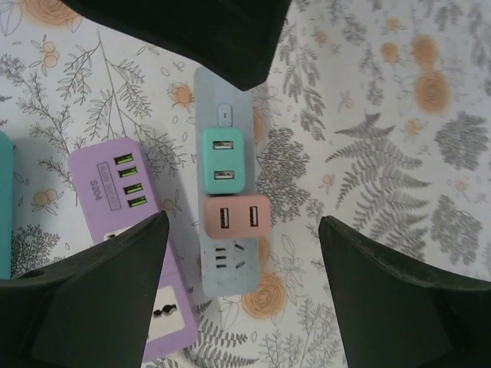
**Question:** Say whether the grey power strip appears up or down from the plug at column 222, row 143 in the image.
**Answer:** Down

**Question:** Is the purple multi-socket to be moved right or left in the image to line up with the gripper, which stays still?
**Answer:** Right

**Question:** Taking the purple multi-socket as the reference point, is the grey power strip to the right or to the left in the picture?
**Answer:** Right

